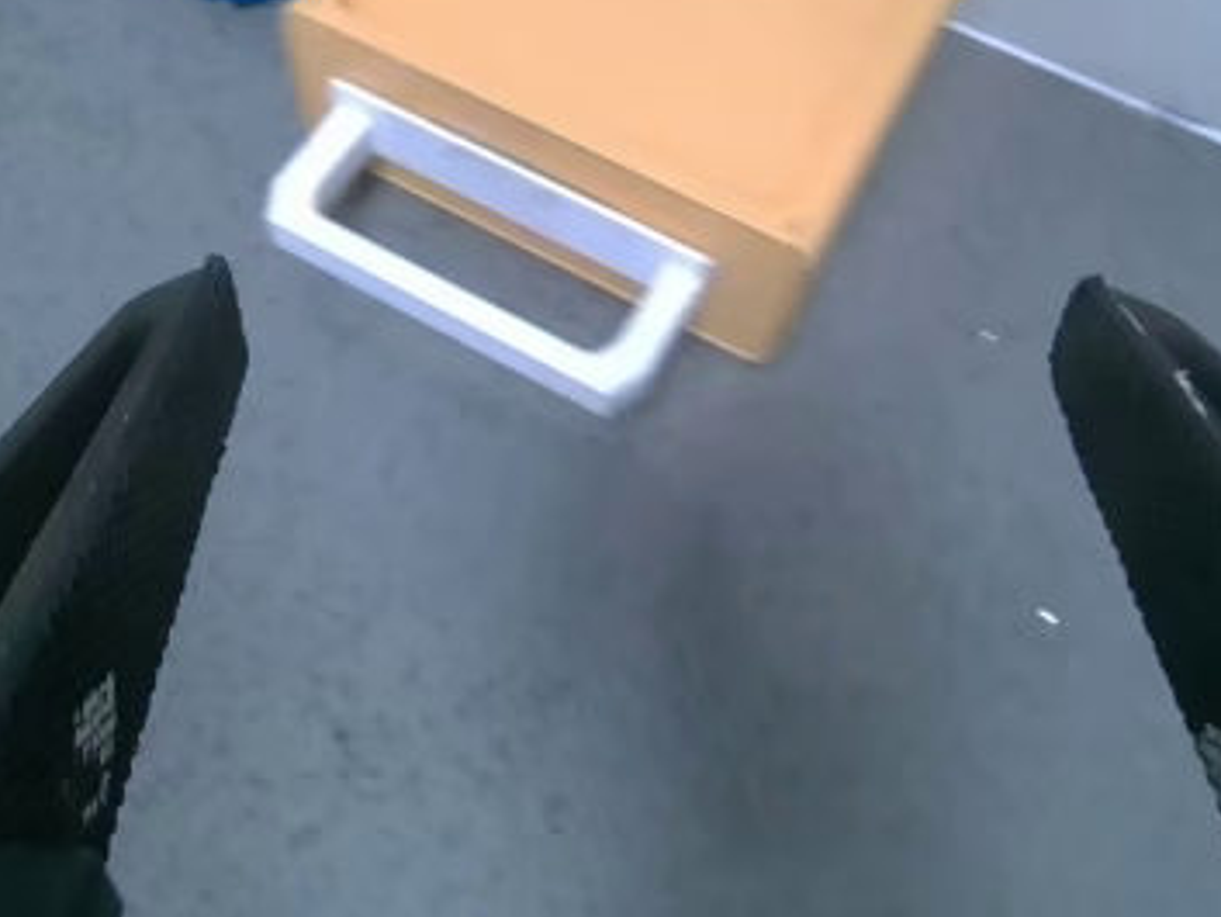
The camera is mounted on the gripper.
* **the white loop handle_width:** 0.061 m
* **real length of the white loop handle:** 0.146 m
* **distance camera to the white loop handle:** 0.400 m
